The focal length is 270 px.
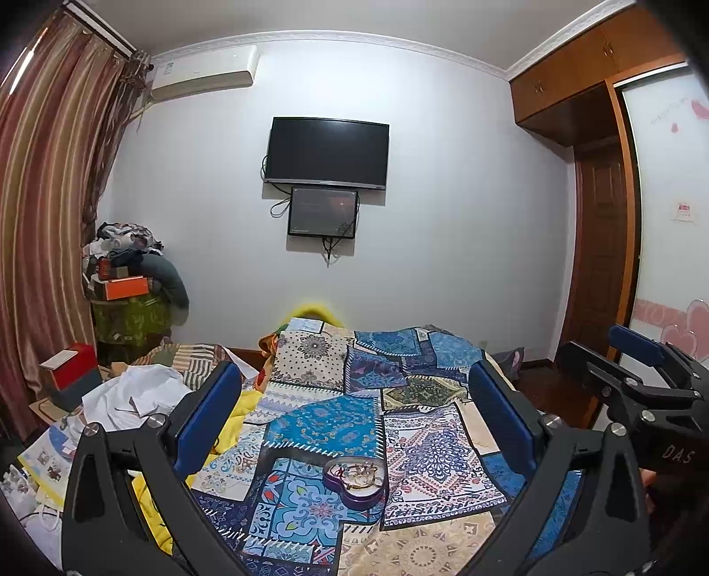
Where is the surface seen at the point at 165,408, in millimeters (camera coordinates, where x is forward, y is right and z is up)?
(590, -556, -357)

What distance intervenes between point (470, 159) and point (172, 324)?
7.954 feet

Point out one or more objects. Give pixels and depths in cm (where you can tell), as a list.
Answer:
- patchwork bedspread [337,426]: 49.7 cm
- TV [327,153]: 149.5 cm
- orange box [126,288]: 109.2 cm
- curtain [44,222]
- wardrobe [672,162]
- purple heart-shaped tin [360,495]: 29.7 cm

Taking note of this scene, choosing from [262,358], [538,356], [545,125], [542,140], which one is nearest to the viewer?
[262,358]

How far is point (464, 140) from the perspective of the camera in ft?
5.340

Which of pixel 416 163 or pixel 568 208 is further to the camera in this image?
pixel 568 208

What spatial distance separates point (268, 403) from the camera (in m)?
0.656

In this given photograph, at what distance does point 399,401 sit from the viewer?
2.097 ft

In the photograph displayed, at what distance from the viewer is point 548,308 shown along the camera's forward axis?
1922 millimetres

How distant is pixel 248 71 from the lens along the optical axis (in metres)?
1.270

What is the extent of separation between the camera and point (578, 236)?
66.77 inches

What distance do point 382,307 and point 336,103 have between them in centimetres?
139.8

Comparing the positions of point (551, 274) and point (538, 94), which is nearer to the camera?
point (538, 94)

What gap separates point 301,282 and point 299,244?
235 millimetres

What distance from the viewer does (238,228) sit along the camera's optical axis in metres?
1.579

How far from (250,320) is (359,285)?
2.459 feet

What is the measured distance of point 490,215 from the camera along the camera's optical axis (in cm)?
173.0

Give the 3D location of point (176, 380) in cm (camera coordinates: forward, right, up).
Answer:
(82.3, -68.0, -36.0)
